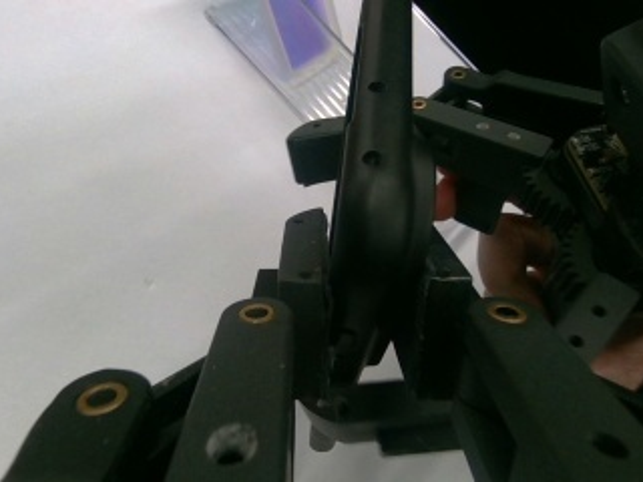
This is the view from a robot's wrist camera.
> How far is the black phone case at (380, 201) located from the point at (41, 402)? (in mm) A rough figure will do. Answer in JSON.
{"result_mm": 197}
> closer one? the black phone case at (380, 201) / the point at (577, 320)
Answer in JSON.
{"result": "black phone case at (380, 201)"}
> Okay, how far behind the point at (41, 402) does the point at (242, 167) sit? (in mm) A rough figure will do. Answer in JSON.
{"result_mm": 99}
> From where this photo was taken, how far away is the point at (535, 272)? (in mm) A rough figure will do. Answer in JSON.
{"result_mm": 171}
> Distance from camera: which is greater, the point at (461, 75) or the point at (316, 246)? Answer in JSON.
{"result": "point at (461, 75)"}
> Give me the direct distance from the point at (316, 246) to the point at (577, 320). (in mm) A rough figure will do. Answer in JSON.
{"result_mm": 75}
